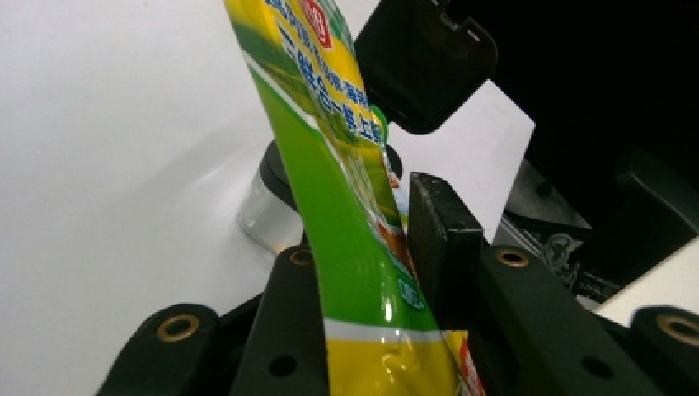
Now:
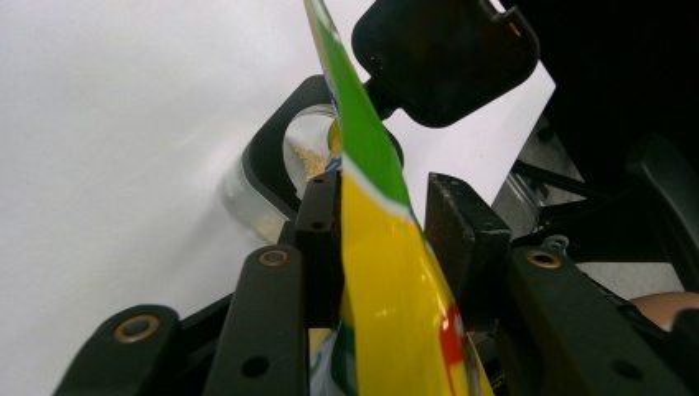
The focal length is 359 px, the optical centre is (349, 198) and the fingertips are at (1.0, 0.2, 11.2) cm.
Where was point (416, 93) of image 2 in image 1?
[403, 106]
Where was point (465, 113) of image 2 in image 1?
[449, 114]
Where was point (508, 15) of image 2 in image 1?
[465, 24]
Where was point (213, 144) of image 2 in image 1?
[231, 179]
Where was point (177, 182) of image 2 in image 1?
[199, 213]
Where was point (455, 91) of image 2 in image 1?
[436, 97]
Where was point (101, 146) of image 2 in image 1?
[132, 182]
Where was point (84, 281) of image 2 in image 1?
[116, 302]
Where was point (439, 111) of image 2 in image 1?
[426, 119]
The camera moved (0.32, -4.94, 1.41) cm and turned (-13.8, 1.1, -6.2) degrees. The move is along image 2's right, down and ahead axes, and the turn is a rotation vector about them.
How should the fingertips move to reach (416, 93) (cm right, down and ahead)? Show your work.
Match in image 1: (403, 106)
Lens distortion: small
Corrected for the turn = (403, 106) rotated by (13.8, -1.1, 6.2) degrees = (416, 13)
Parallax in y = 13 - 93 = -80 px
Pixels from centre = 13 - 198 = -185 px
Depth = (focal length * move down - pixels from centre * move ahead) / parallax = (359 * (-4.94) - (-185) * 1.41) / (-80) = (-1773.46 - (-260.85)) / (-80) = -1512.61 / (-80) = 18.9 cm
Right of the camera = (x - centre x) * depth / focal length = (416 - 349) * 18.9 / 359 = 3.5 cm
Down from the camera = (y - centre y) * depth / focal length = (93 - 198) * 18.9 / 359 = -5.5 cm
Offset = (right, down, depth) - fingertips = (3.5, -5.5, 18.9) - (1.0, 0.2, 11.2) = (2.5, -5.7, 7.7) cm
Would closing now pinch that exact spot? no
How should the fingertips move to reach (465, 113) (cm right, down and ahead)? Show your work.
Match in image 1: (449, 114)
Lens distortion: small
Corrected for the turn = (449, 114) rotated by (13.8, -1.1, 6.2) degrees = (464, 29)
Parallax in y = 29 - 113 = -84 px
Pixels from centre = 29 - 198 = -169 px
Depth = (focal length * move down - pixels from centre * move ahead) / parallax = (359 * (-4.94) - (-169) * 1.41) / (-84) = (-1773.46 - (-238.29)) / (-84) = -1535.17 / (-84) = 18.3 cm
Right of the camera = (x - centre x) * depth / focal length = (465 - 349) * 18.3 / 359 = 5.9 cm
Down from the camera = (y - centre y) * depth / focal length = (113 - 198) * 18.3 / 359 = -4.3 cm
Offset = (right, down, depth) - fingertips = (5.9, -4.3, 18.3) - (1.0, 0.2, 11.2) = (4.9, -4.5, 7.1) cm
Would closing now pinch that exact spot? no
